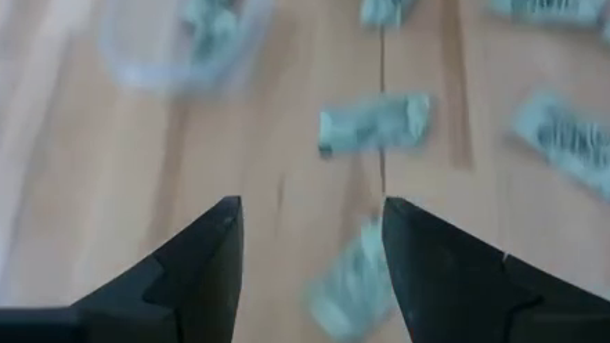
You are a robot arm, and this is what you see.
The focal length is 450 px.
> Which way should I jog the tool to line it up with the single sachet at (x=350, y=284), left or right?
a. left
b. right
b.
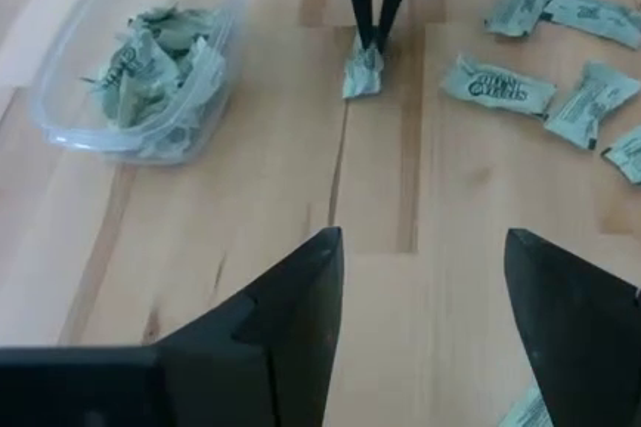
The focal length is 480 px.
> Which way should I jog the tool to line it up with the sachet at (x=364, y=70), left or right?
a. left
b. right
a.
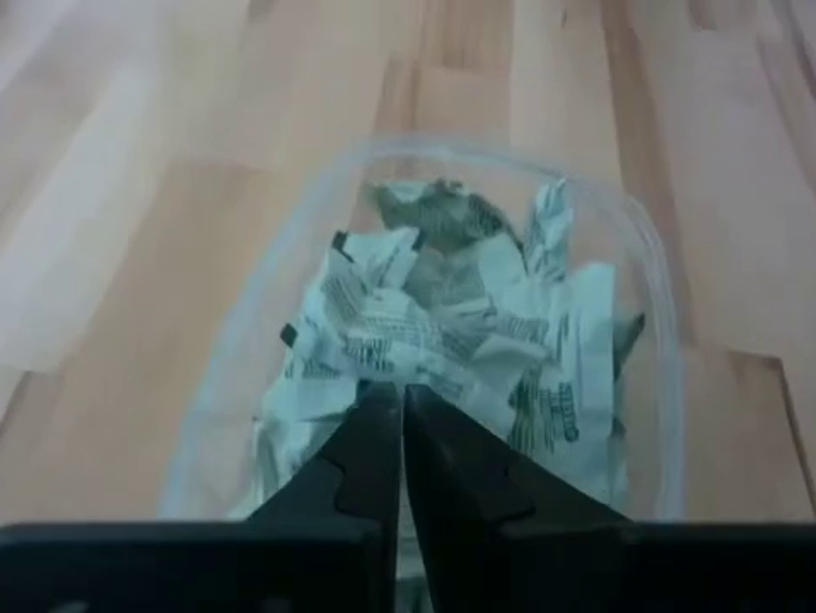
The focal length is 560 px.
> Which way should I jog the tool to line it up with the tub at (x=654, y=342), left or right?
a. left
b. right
b.
